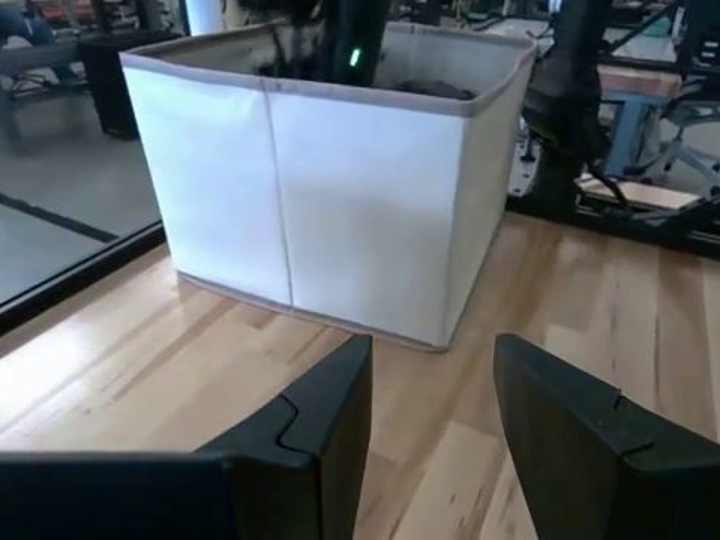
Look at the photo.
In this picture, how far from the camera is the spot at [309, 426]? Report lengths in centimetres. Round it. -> The estimated depth of the spot at [309, 426] from the camera is 6 centimetres.
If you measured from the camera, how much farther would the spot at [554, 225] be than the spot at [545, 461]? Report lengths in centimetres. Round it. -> The additional distance from the camera to the spot at [554, 225], beyond the spot at [545, 461], is 53 centimetres.
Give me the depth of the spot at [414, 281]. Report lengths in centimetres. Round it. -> Seen from the camera, the spot at [414, 281] lies at a depth of 39 centimetres.
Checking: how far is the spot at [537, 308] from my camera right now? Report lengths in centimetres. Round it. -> From the viewpoint of this photo, the spot at [537, 308] is 46 centimetres away.
